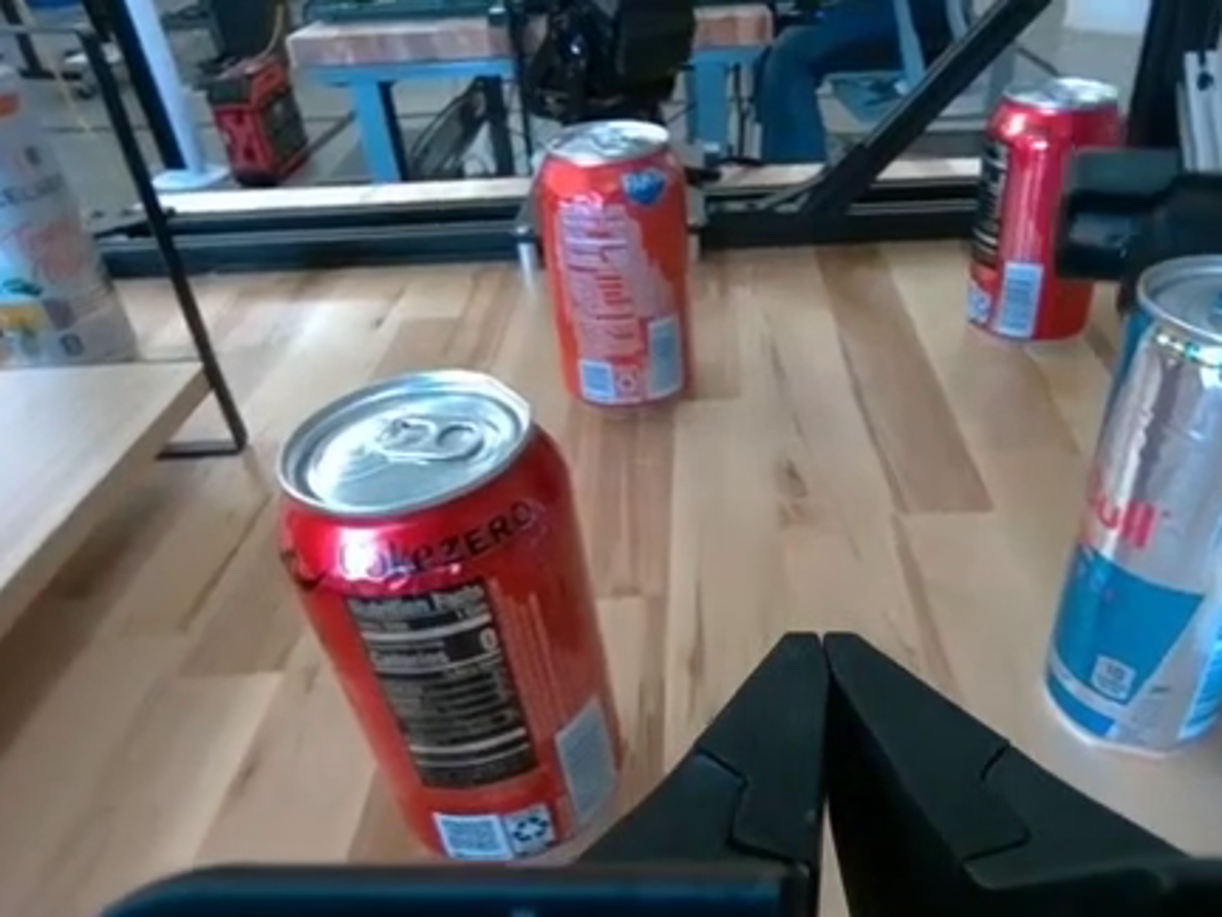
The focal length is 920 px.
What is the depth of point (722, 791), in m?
0.07
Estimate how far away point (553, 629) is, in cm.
21.0
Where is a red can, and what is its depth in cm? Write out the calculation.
Position in the image: (1059, 117)
Edge pixels: (1015, 337), (1065, 76)
Size in pixels = √((1065 − 1015)² + (337 − 76)²) = 266 px
Actual size ≈ 12.6 cm
Distance from the camera = focal length × actual size ÷ size in pixels = 920 × 12.6 ÷ 266 = 43.6 cm
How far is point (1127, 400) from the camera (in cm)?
22.5
